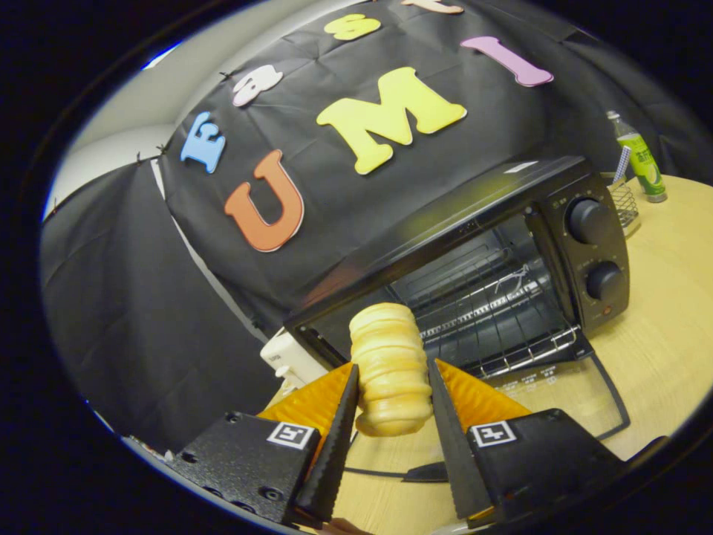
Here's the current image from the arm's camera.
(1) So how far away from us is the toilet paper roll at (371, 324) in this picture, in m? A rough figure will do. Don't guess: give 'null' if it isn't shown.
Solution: null
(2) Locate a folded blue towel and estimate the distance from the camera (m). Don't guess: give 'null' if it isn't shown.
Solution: null
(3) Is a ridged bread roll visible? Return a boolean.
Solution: true
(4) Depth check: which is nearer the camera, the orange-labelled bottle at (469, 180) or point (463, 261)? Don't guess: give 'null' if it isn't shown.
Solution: null
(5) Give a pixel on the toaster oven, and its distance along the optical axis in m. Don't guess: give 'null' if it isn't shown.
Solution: (509, 253), 0.30 metres
